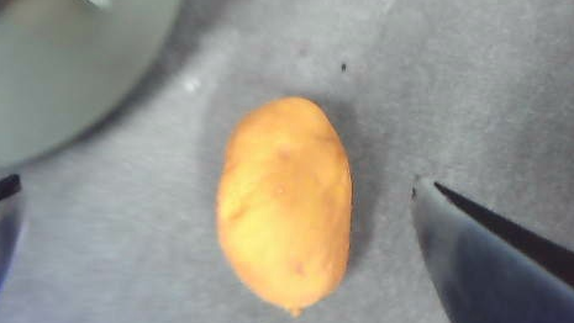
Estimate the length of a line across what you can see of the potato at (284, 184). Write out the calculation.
Actual size ≈ 9.5 cm
Opposite edges: (284, 98), (284, 310)
Size in the image = 310 - 98 = 212 px
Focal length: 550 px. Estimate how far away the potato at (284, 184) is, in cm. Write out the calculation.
Depth = focal length × actual size / size in the image = 550 × 9.5 / 212 = 24.6 cm
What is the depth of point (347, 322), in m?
0.268
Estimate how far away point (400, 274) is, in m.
0.098
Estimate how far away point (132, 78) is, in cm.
30.0
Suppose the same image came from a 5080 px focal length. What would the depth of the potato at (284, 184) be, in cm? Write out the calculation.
Depth = focal length × actual size / size in the image = 5080 × 9.5 / 212 = 227.6 cm
